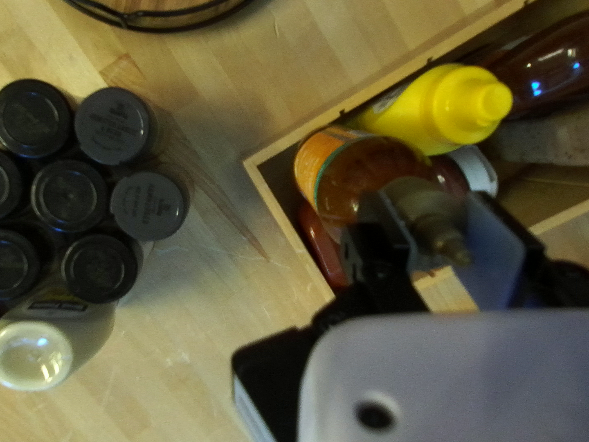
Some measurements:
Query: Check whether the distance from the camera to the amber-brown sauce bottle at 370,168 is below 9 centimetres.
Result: nope
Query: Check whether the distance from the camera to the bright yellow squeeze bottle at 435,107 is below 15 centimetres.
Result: nope
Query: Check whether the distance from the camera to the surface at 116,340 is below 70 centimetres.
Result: yep
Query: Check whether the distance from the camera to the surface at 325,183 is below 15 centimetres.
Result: nope
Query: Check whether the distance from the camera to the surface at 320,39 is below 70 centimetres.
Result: yep
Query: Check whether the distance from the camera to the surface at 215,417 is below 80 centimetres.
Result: yep
